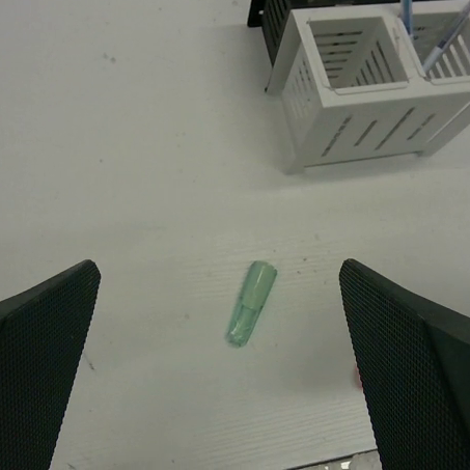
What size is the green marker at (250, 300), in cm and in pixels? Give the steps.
Real size: about 8.6 cm
Edges: (232, 345), (266, 263)
Size in pixels = sqrt((266 - 232)^2 + (345 - 263)^2) = 89 px
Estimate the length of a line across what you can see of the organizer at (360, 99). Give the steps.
Real size: about 15.4 cm
Edges: (378, 5), (397, 154)
Size in pixels = sqrt((397 - 378)^2 + (154 - 5)^2) = 150 px
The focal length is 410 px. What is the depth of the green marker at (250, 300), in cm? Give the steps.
Distance = focal length * real size / size in pixels = 410 * 8.6 / 89 = 39.6 cm
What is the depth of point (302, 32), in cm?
35.5
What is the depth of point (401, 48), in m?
0.361
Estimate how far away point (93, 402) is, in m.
0.359
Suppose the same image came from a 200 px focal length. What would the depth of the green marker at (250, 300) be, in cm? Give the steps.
Distance = focal length * real size / size in pixels = 200 * 8.6 / 89 = 19.3 cm
